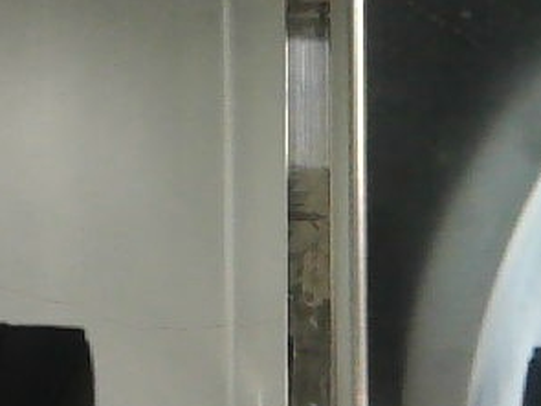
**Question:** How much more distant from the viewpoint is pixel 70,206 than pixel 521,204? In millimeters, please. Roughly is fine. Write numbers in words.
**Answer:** Seven hundred seventy-two millimetres

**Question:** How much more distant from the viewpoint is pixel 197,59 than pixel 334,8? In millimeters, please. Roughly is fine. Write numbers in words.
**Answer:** Seven hundred seventy-two millimetres

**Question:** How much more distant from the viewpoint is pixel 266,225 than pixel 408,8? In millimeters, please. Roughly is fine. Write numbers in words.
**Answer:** Seven hundred ninety-one millimetres

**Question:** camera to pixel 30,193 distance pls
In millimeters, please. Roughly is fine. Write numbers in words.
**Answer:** Nine hundred twenty-five millimetres

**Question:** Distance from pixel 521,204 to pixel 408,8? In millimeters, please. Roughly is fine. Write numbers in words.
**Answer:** Forty-one millimetres

